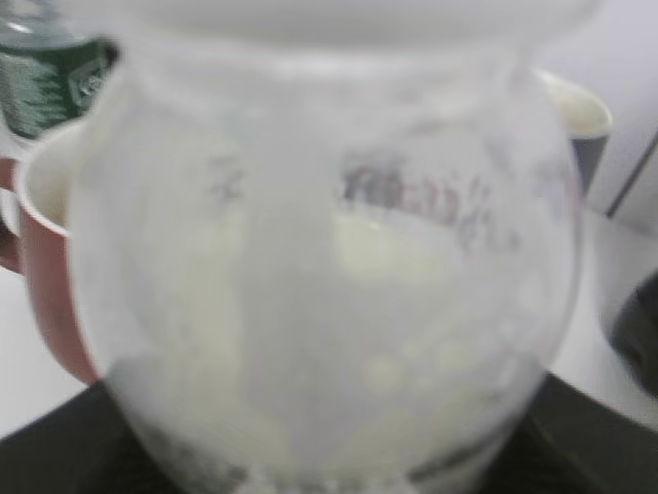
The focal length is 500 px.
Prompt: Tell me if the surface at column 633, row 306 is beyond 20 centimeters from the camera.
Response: Yes

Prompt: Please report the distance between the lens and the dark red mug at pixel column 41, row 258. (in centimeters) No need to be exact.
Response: The camera is 16 centimeters from the dark red mug at pixel column 41, row 258.

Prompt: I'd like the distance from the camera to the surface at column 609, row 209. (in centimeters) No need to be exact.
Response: Roughly 35 centimeters from the viewpoint.

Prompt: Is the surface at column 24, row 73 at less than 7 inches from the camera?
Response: No

